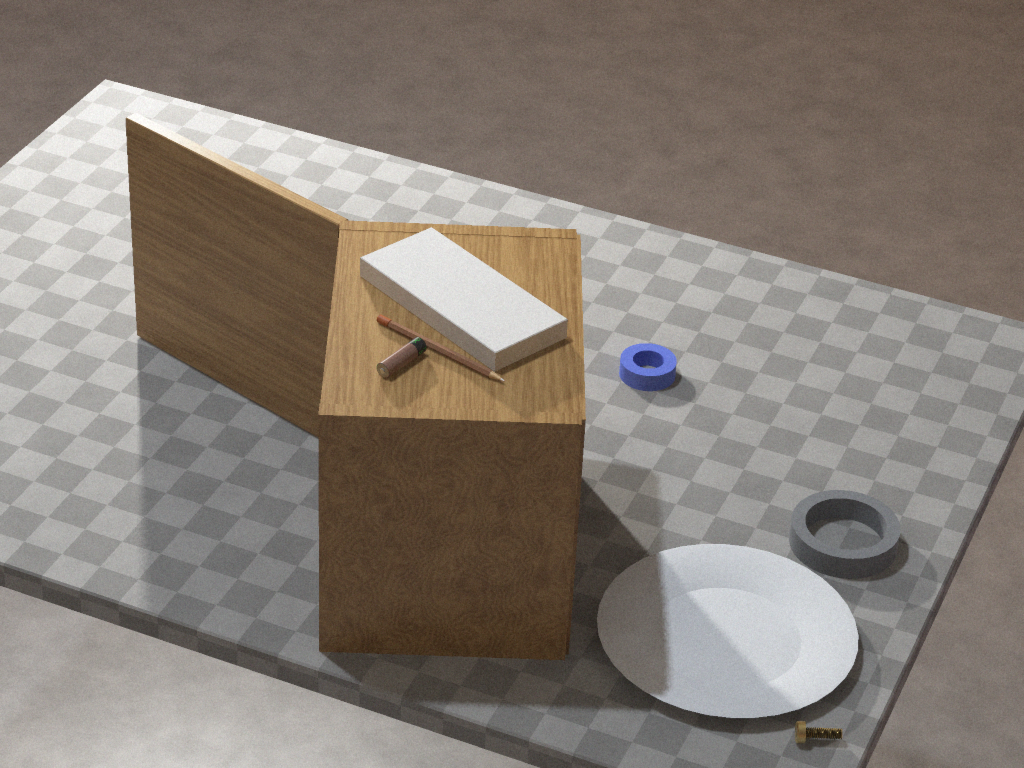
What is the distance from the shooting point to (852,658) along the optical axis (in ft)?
7.419

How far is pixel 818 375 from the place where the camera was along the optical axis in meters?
2.631

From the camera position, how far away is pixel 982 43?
501.9 centimetres

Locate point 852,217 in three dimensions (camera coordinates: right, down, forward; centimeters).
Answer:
(59.2, -29.0, 448.3)

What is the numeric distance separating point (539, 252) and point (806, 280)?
538mm

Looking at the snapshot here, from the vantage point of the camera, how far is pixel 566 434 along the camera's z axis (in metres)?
2.120

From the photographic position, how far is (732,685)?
88.30 inches

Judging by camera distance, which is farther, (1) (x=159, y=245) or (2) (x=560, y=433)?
(1) (x=159, y=245)

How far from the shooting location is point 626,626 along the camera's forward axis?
7.511 ft

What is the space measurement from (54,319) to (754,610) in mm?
812

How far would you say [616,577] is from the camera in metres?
2.337

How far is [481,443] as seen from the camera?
2126mm

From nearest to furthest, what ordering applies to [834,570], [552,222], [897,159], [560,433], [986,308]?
[560,433] → [834,570] → [552,222] → [986,308] → [897,159]

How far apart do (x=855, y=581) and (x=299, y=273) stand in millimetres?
590

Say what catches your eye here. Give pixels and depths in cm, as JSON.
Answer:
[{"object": "bolt", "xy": [815, 732], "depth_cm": 218.8}]

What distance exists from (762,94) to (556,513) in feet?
9.070

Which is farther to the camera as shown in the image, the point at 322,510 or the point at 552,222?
the point at 552,222

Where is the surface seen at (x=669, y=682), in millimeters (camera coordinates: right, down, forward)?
(136, 259, 2233)
